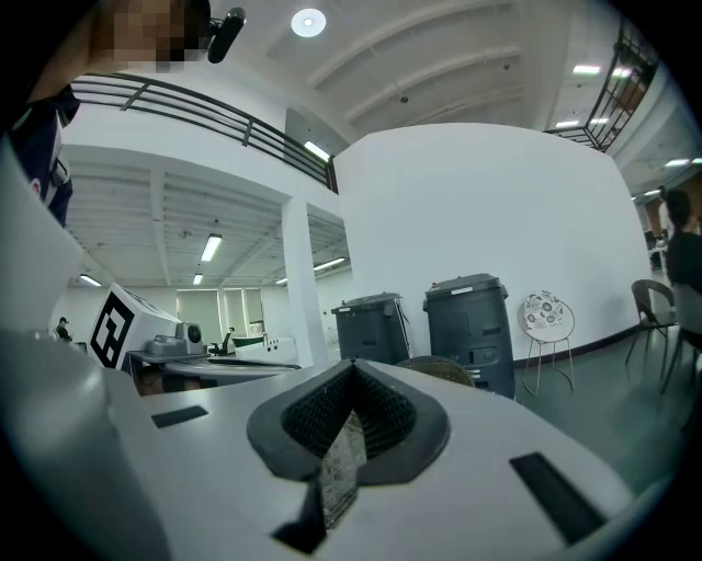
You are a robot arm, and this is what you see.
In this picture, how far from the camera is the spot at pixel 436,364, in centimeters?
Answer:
About 75.5 centimeters
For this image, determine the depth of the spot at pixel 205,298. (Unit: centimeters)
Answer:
About 429.6 centimeters
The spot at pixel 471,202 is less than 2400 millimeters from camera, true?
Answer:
Yep
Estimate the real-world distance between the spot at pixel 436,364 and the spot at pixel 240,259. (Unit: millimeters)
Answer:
About 4393 millimeters
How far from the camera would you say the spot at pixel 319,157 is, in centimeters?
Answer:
About 252.9 centimeters
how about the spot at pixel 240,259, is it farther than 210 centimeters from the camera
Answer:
Yep
